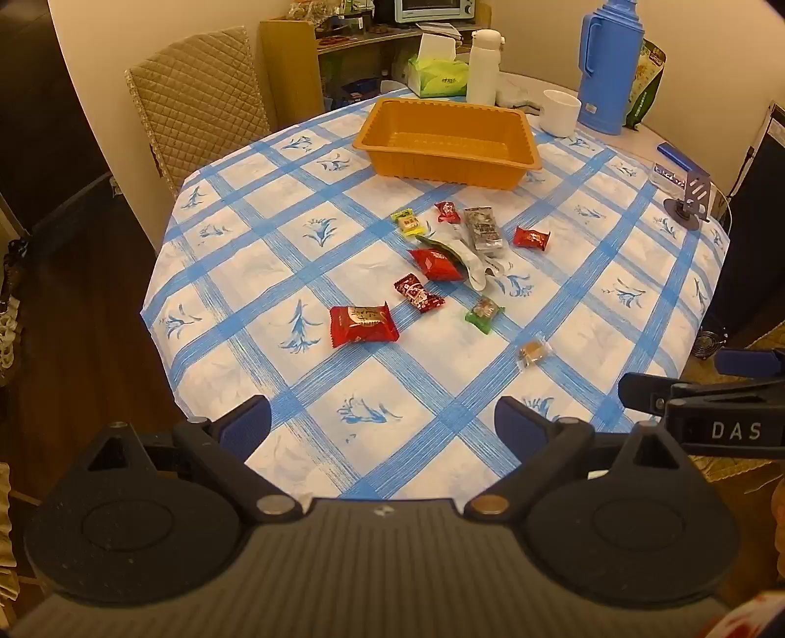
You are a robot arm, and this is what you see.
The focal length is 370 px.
Question: Which way do you tap the red-wrapped snack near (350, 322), left or right in this view, to close the gap between it and the small red candy near (524, 238)?
Answer: Right.

Question: Pulling the small red candy near (524, 238) to centre it in the picture: is the leading edge its right or left side?
Answer: Left.

